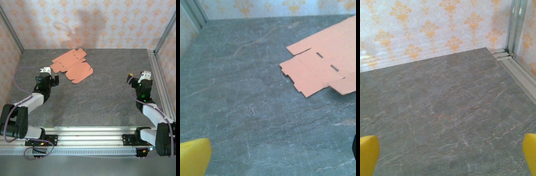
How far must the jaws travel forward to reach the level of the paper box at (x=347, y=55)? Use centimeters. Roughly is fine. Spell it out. twenty-three centimetres
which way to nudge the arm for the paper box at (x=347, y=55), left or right right
